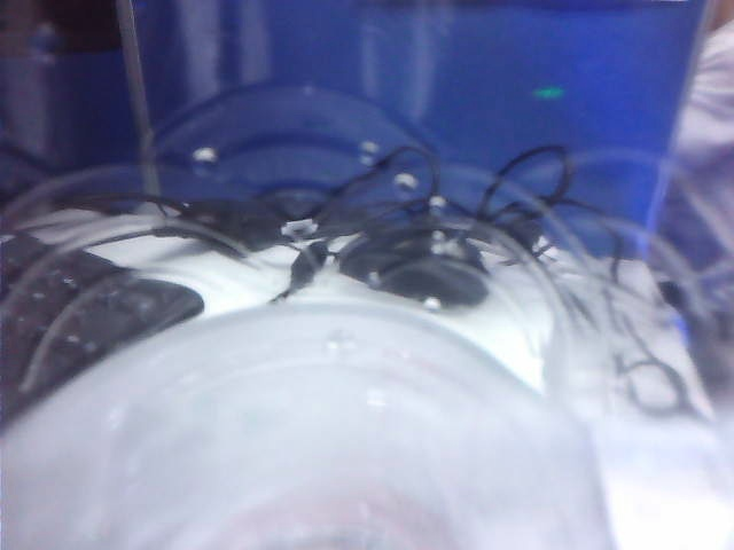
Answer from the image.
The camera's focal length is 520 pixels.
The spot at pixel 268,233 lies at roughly 0.395 m from the camera.
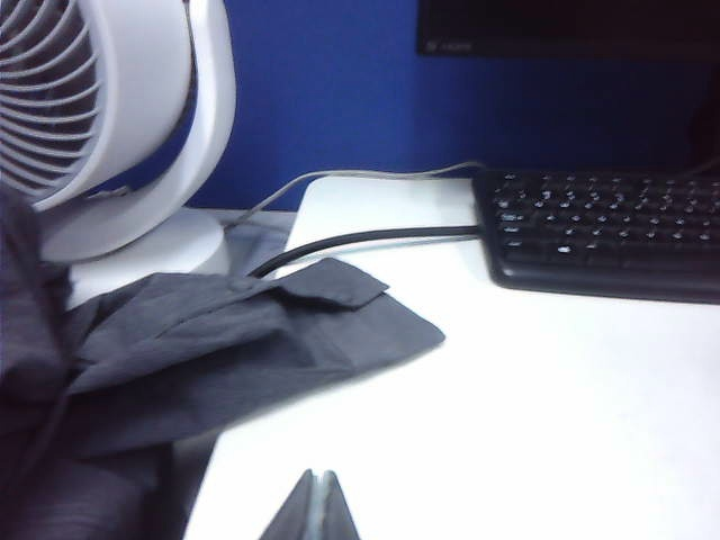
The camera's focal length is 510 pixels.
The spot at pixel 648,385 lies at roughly 0.261 m from the camera.
